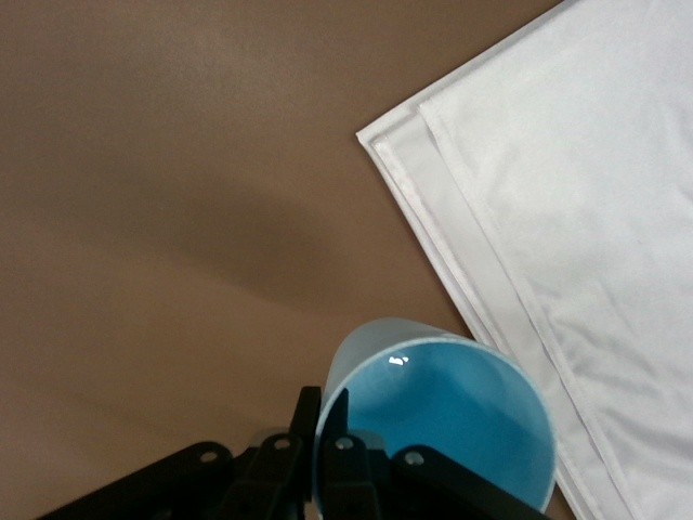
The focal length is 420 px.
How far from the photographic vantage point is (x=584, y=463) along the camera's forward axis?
0.354 meters

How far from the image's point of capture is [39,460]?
387 mm

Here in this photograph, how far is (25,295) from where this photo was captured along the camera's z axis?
35.4 centimetres

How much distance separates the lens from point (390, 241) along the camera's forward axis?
0.336m

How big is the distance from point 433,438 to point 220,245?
0.227 m

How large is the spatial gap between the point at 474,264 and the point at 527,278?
0.045 metres

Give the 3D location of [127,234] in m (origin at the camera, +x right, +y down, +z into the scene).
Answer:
(-0.180, -0.024, 0.337)

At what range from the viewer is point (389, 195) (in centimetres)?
32.8

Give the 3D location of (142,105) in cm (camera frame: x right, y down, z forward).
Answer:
(-15.9, -12.2, 31.9)

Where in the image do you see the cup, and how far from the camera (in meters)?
[444,427], 0.192 meters

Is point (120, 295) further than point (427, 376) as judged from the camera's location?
Yes

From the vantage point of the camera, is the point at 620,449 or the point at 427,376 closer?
the point at 427,376

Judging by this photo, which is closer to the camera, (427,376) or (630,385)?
(427,376)

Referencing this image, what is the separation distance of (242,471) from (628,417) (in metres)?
0.367

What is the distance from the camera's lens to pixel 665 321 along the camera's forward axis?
341mm

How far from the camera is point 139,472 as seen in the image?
0.103 metres

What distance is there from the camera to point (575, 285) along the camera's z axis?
335mm

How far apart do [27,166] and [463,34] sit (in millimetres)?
349
